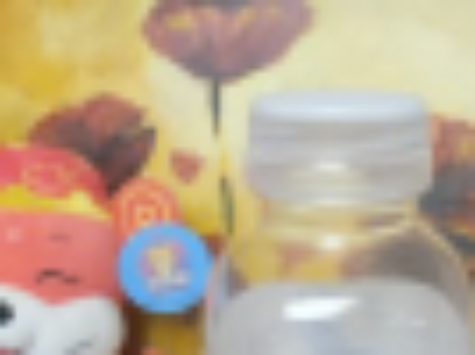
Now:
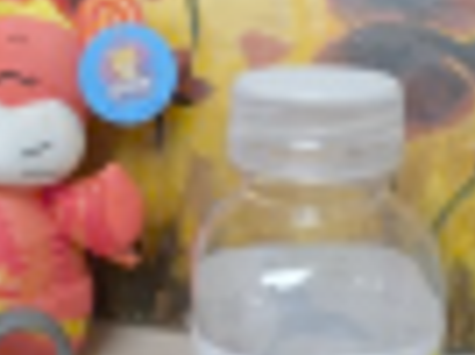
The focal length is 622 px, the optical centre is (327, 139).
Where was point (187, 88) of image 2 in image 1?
hidden
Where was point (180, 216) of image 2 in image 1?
out of view
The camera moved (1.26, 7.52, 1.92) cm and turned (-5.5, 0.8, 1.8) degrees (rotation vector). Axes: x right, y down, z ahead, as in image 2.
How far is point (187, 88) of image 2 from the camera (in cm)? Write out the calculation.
In image 1: hidden, so can't triangulate
Depth ≈ 34.9 cm
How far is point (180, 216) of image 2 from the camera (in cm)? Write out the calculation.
In image 1: out of view, so can't triangulate
Depth ≈ 35.1 cm
